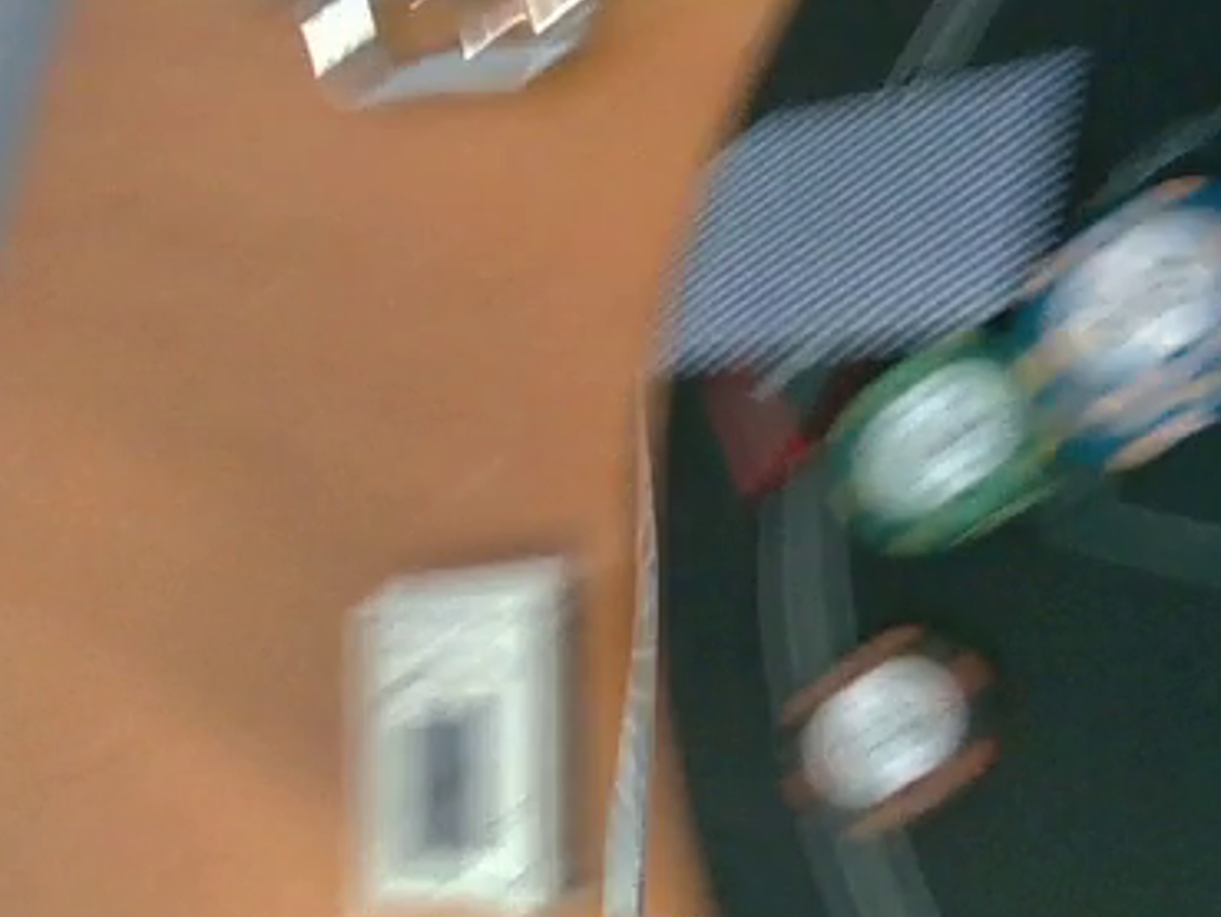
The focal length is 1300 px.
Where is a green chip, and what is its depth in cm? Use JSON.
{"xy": [944, 451], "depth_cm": 26.7}
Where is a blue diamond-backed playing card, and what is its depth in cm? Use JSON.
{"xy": [871, 226], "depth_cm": 29.7}
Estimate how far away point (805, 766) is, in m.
0.301
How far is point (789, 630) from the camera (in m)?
0.308
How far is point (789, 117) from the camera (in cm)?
32.4
